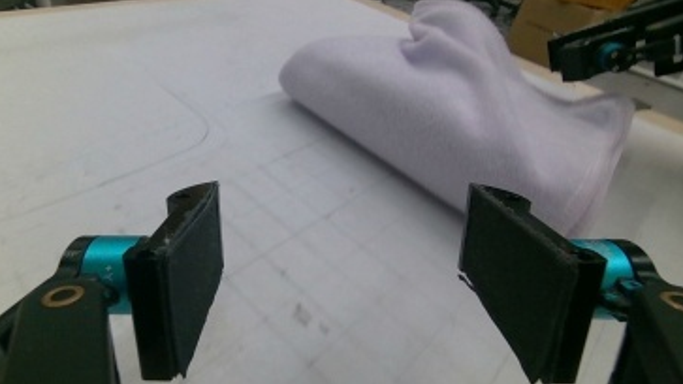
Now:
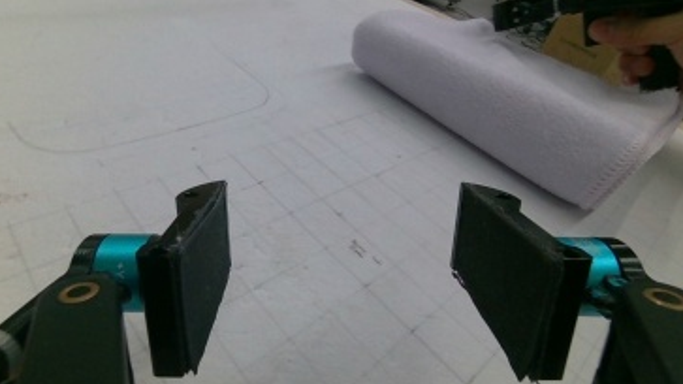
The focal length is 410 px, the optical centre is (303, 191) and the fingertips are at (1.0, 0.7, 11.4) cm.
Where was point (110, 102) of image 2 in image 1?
[21, 158]
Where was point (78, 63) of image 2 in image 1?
out of view
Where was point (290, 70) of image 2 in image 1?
[234, 96]
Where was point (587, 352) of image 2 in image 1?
out of view
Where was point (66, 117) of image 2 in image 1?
out of view
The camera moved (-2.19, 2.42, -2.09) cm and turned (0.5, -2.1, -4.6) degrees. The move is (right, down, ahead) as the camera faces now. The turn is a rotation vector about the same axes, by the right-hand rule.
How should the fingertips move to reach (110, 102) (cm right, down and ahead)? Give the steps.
Match in image 1: (21, 158)
Lens distortion: small
Corrected for the turn = (21, 158) rotated by (-0.5, 2.1, 4.6) degrees = (46, 141)
Disparity in x = 46 - 110 = -64 px
Pixels from centre = 46 - 303 = -257 px
Depth = (focal length * move right - pixels from centre * move ahead) / disparity = (410 * (-2.19) - (-257) * (-2.09)) / (-64) = (-897.9 - 537.13) / (-64) = -1435.03 / (-64) = 22.4 cm
Right of the camera = (x - centre x) * depth / focal length = (110 - 303) * 22.4 / 410 = -10.5 cm
Down from the camera = (y - centre y) * depth / focal length = (102 - 191) * 22.4 / 410 = -4.9 cm
From the fingertips = (right, down, depth) - fingertips = (-10.5, -4.9, 22.4) - (1.0, 0.7, 11.4) = (-11.5, -5.6, 11.0) cm
Between the fingers? no
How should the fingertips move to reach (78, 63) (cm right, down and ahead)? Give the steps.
Match in image 1: out of view, so can't triangulate
Depth ~ 25.2 cm
Right of the camera ~ -14.0 cm
Down from the camera ~ -8.0 cm
From the fingertips = (right, down, depth) - fingertips = (-14.0, -8.0, 25.2) - (1.0, 0.7, 11.4) = (-15.0, -8.7, 13.8) cm
Between the fingers? no
